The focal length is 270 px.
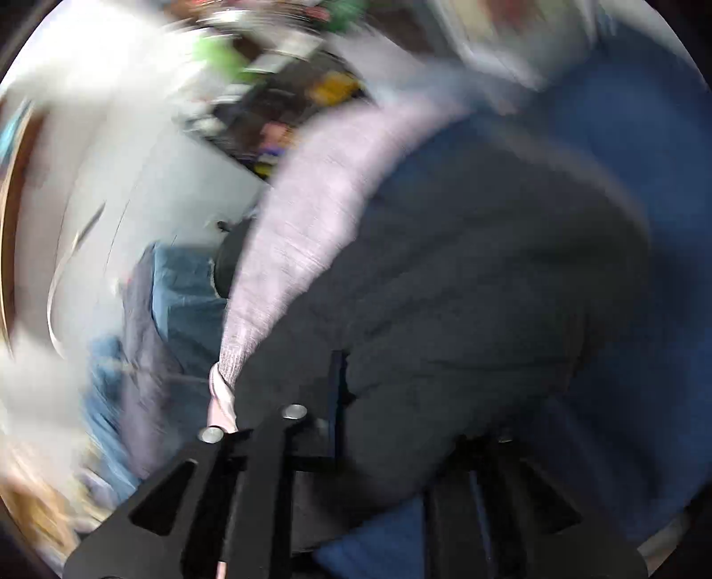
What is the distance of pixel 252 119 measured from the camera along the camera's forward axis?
50.5 cm

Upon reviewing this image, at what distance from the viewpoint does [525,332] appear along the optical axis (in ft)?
0.25

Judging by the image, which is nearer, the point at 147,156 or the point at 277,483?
the point at 277,483

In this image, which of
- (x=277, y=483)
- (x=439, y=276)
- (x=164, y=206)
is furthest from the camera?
(x=164, y=206)

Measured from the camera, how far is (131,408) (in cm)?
79.9

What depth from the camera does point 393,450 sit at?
7.1 centimetres

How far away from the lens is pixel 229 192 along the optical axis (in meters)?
1.11

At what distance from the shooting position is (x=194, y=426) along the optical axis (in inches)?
33.85

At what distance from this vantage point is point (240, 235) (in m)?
1.00

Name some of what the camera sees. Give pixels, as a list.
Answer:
- lilac knit sheet [320, 187]
- blue garment [623, 156]

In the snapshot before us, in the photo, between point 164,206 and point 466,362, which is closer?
point 466,362

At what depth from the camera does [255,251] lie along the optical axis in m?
0.38

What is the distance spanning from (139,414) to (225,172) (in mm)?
1063

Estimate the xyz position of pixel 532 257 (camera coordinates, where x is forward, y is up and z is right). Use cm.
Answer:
(8.5, 1.4, 6.7)

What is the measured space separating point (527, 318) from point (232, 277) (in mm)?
1007

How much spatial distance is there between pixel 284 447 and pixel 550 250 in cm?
11.1

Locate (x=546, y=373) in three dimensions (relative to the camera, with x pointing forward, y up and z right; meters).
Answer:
(0.069, -0.026, 0.063)

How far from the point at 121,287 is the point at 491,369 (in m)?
1.50
